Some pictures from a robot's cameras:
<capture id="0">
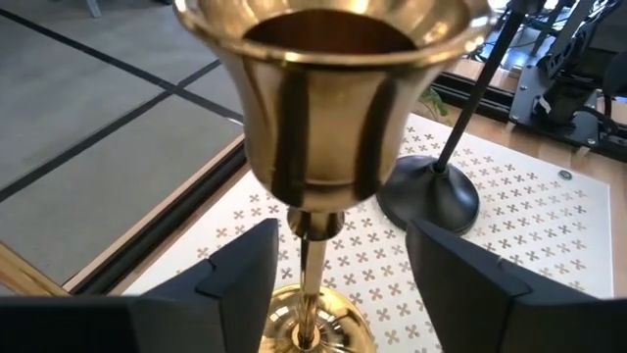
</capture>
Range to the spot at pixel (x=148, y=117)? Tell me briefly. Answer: Approximately 1.88 meters.
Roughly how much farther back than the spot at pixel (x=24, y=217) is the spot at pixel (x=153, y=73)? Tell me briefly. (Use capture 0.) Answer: Approximately 0.81 meters.
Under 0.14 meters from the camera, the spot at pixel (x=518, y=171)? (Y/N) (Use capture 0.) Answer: N
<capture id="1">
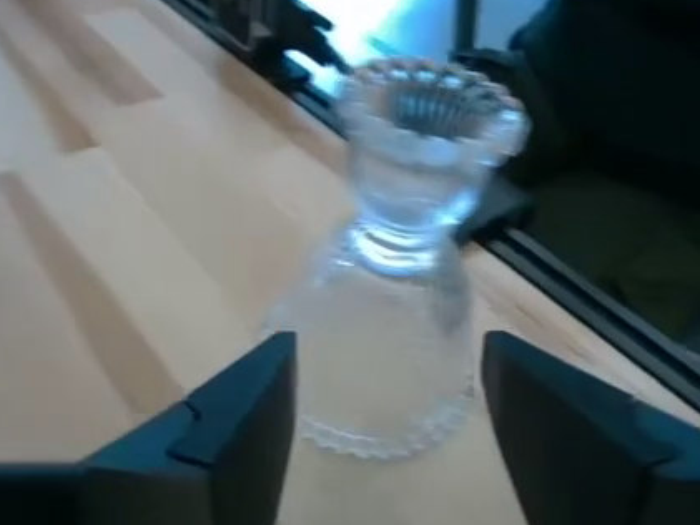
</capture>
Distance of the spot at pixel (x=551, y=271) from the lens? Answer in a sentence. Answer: The spot at pixel (x=551, y=271) sits about 0.22 meters away.
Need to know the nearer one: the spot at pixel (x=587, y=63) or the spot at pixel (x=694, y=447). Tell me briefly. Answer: The spot at pixel (x=694, y=447).
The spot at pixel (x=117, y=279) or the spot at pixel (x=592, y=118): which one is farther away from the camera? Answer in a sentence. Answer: The more distant is the spot at pixel (x=592, y=118).
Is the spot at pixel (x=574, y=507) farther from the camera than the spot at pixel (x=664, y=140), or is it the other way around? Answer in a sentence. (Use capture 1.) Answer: It would be the spot at pixel (x=664, y=140).
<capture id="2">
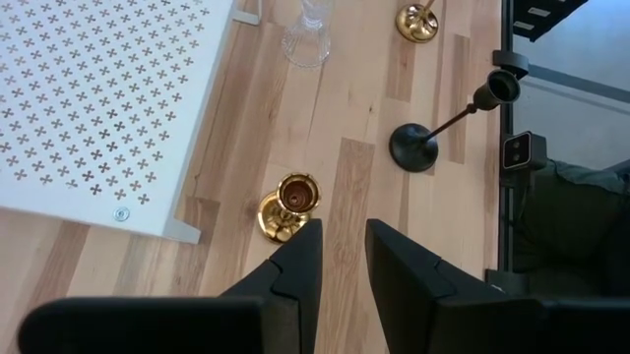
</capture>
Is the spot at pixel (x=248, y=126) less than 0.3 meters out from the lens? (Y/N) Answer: N
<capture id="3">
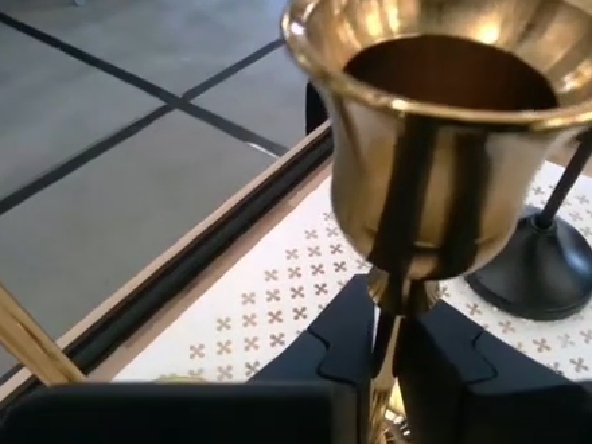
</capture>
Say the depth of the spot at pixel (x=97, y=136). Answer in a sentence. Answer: I'd say 2.00 meters.
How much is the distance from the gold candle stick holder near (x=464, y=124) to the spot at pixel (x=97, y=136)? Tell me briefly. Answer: 2.17 meters
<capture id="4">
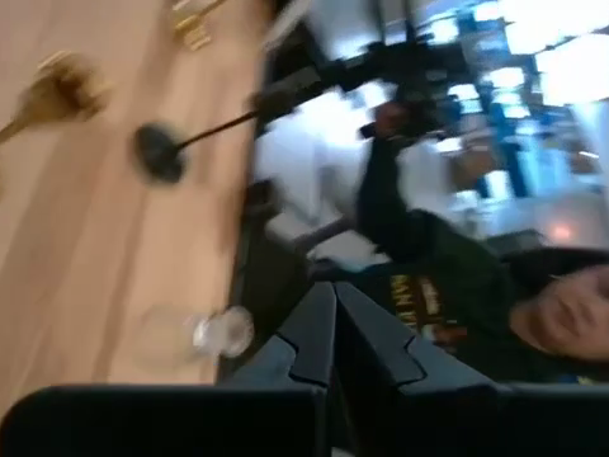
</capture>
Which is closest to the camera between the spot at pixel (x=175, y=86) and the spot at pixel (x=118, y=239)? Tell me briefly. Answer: The spot at pixel (x=118, y=239), I think.
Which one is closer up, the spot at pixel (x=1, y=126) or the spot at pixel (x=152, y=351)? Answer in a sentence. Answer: That would be the spot at pixel (x=1, y=126).
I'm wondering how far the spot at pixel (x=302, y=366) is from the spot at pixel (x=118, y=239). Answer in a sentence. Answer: The distance is about 0.34 meters.
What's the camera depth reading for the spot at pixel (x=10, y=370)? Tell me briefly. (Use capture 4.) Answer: Maybe 0.27 meters.
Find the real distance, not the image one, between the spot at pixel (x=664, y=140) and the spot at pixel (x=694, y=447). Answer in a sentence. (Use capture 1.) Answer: I'd say 0.54 meters.
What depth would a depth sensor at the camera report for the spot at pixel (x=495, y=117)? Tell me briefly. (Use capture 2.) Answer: Close to 0.48 meters.
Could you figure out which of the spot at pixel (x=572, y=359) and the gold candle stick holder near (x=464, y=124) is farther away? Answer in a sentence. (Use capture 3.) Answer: The spot at pixel (x=572, y=359), it's more distant.
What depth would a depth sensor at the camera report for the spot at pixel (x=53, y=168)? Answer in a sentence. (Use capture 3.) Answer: I'd estimate 1.88 meters.
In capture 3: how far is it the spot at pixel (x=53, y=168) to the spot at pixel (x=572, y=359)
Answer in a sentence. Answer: It's about 2.04 meters.
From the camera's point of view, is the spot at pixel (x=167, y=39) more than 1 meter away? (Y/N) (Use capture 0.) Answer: Y
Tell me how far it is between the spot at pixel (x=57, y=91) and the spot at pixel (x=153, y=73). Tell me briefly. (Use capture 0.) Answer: Just about 0.59 meters.
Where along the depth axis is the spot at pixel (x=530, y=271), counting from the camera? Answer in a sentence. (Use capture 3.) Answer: The spot at pixel (x=530, y=271) sits about 0.19 meters away.
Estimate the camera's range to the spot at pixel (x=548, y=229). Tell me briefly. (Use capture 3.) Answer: Roughly 0.20 meters from the viewpoint.
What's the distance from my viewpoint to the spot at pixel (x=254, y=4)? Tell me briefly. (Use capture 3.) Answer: Approximately 2.89 meters.
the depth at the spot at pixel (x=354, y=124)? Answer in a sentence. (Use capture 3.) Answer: The depth is 0.06 meters.
